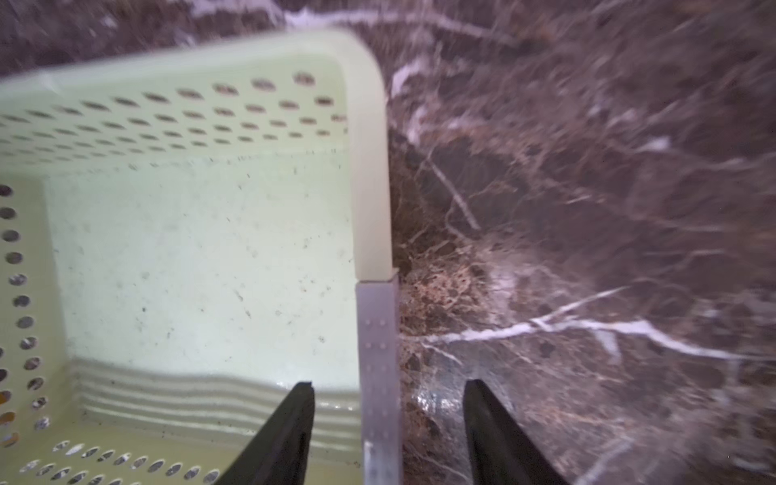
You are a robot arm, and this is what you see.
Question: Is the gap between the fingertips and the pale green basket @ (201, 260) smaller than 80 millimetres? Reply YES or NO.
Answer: NO.

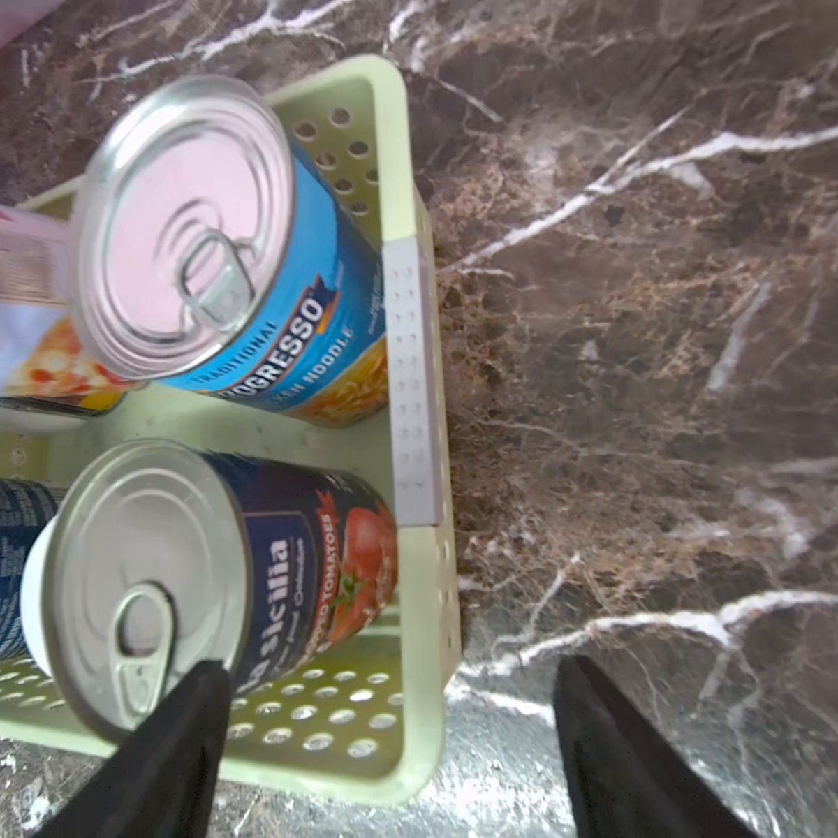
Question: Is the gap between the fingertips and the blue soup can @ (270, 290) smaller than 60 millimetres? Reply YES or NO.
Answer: NO.

